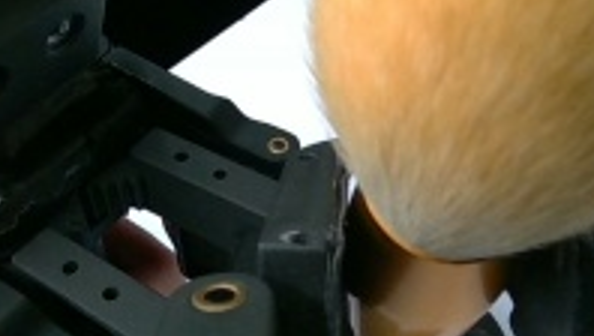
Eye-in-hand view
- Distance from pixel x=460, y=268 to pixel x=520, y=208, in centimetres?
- 2.1 centimeters
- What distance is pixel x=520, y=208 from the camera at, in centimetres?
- 6.1 centimeters
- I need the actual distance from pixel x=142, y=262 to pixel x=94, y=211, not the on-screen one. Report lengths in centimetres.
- 3.1 centimeters
